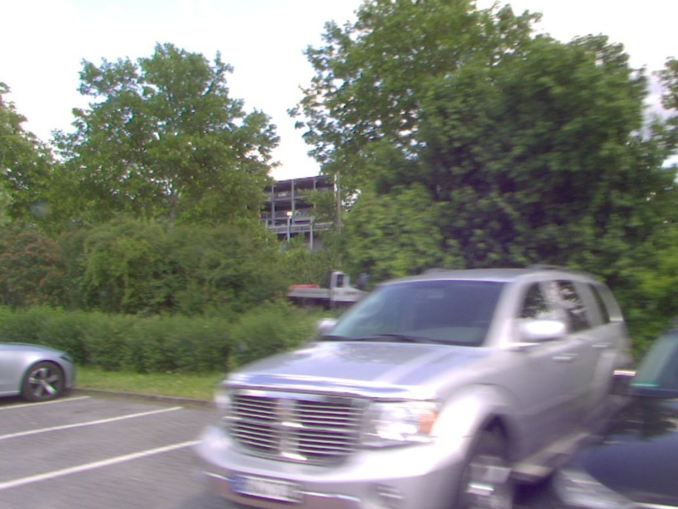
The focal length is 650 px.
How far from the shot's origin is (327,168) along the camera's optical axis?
23.9m

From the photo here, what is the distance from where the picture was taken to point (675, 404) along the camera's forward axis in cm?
330

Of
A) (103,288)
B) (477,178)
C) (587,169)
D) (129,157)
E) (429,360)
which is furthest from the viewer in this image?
(129,157)

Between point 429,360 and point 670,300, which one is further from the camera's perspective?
point 670,300

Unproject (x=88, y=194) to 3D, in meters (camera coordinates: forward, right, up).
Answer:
(32.93, -11.40, 2.61)

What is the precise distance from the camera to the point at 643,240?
12390 millimetres

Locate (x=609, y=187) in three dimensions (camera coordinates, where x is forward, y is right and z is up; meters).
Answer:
(12.57, 5.46, 1.33)

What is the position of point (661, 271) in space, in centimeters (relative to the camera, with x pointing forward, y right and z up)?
(1114, 588, -27)

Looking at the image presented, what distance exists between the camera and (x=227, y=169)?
32.2 m

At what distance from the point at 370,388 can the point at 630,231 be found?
1064 centimetres

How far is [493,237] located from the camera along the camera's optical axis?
1247 centimetres

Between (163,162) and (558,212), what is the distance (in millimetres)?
23109

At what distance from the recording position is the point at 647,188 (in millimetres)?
11401

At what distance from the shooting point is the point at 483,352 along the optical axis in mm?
4209

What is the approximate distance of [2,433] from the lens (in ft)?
28.6

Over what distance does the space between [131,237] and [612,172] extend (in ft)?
45.8

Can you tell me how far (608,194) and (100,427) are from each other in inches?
355

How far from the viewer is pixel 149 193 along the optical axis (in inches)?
1264

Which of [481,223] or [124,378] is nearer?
[481,223]

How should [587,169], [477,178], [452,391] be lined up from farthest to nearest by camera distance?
[477,178] → [587,169] → [452,391]

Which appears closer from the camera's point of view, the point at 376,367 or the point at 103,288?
the point at 376,367

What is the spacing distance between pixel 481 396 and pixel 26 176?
41.9 m

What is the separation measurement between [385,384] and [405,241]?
8.52m
